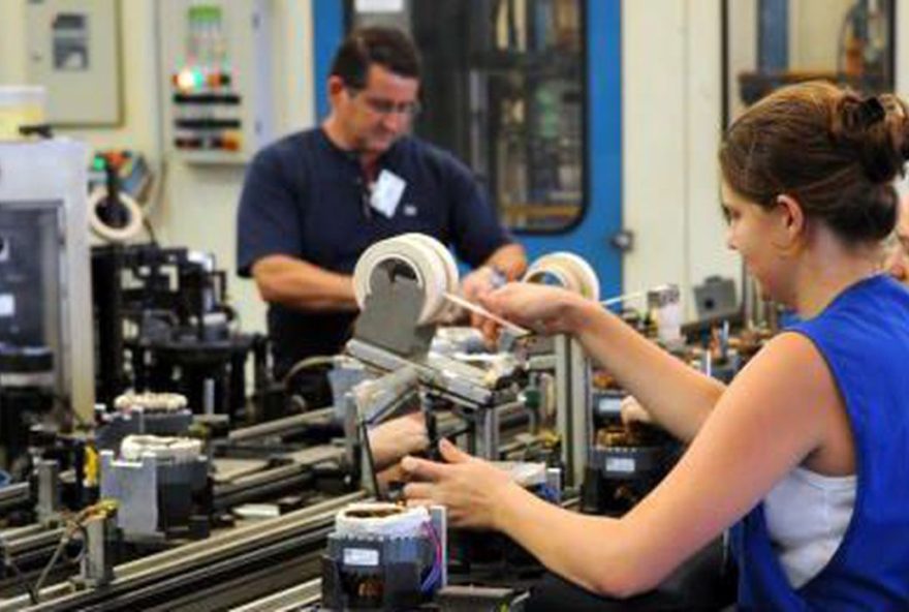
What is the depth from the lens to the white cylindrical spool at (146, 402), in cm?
345.0
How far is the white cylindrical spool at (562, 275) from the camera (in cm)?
369.0
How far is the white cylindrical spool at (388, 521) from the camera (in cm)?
238.8
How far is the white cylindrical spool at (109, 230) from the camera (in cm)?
516.9
